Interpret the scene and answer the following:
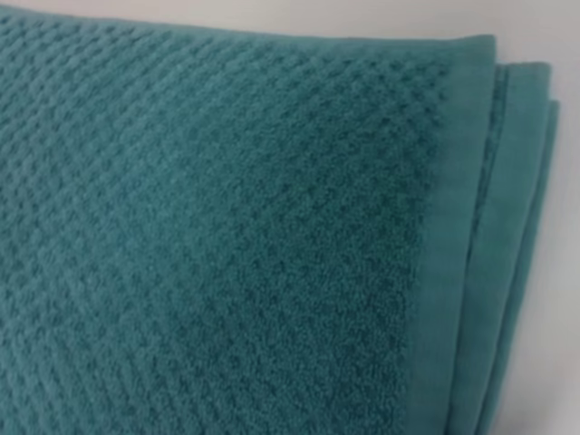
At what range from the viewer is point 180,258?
207 mm

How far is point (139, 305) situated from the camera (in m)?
0.207

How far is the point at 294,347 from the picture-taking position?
0.651 ft

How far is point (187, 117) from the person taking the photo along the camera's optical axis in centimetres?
21.4

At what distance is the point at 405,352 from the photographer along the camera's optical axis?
0.195 m

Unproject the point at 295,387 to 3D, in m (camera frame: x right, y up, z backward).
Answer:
(0.007, -0.061, -0.197)

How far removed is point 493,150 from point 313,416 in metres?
0.115

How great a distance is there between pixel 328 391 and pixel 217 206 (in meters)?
0.077

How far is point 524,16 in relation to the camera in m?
0.213

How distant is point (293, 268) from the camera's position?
20.2 centimetres

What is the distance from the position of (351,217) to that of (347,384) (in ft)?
0.190

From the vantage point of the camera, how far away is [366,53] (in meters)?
0.215

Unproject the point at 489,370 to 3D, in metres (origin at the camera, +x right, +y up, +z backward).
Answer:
(0.075, -0.056, -0.200)

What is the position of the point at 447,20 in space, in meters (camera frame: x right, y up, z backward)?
(0.065, 0.073, -0.214)

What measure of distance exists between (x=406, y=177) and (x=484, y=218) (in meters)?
0.031

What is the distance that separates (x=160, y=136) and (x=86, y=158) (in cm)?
3.0

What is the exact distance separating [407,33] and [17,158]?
0.518 feet

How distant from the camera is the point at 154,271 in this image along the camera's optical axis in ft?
0.682
